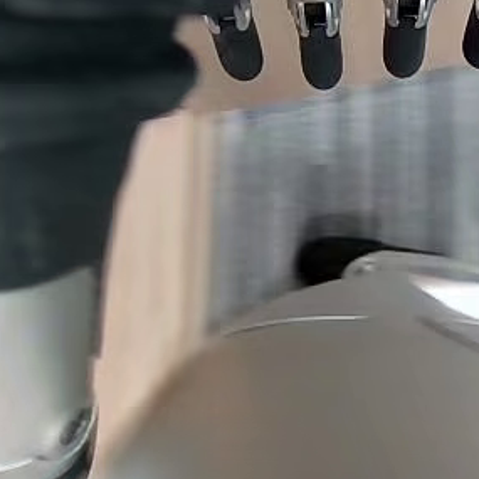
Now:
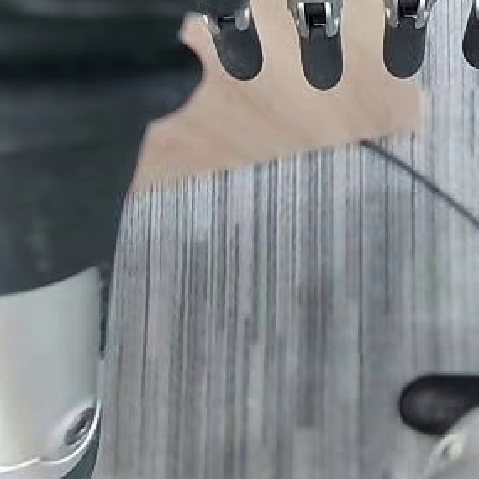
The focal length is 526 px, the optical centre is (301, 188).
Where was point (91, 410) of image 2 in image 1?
on the gripper
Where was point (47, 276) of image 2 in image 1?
on the gripper
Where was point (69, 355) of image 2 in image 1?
on the gripper
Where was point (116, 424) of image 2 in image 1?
hidden
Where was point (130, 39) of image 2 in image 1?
on the gripper
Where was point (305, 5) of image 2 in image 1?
on the gripper
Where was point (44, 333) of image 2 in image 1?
on the gripper
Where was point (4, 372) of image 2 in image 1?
on the gripper
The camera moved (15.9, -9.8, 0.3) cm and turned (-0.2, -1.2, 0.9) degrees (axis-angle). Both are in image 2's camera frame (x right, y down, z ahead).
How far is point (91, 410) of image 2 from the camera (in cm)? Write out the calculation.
In image 1: it moves with the camera, so can't triangulate
Depth by eye ≈ 10.2 cm
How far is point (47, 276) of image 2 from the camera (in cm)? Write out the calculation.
In image 1: it moves with the camera, so can't triangulate
Depth by eye ≈ 6.8 cm
